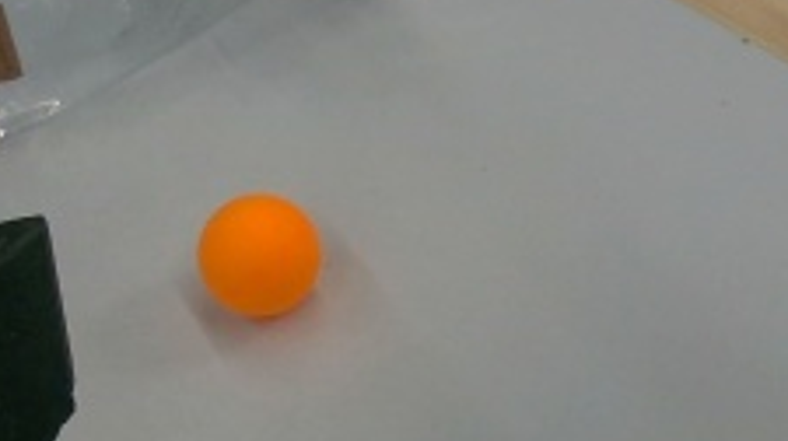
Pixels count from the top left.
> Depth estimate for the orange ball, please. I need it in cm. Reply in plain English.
Maybe 23.8 centimeters.
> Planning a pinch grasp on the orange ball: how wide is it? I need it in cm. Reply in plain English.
3.9 centimeters wide.
